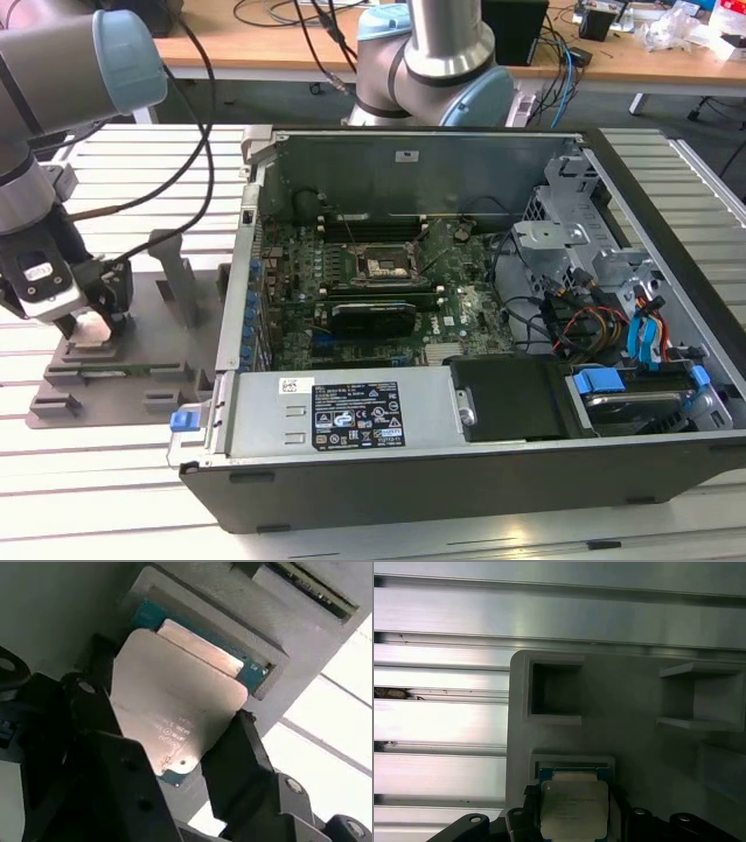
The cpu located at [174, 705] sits 14 cm from the camera.
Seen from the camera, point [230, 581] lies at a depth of 15 cm.
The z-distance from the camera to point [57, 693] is 11 cm.
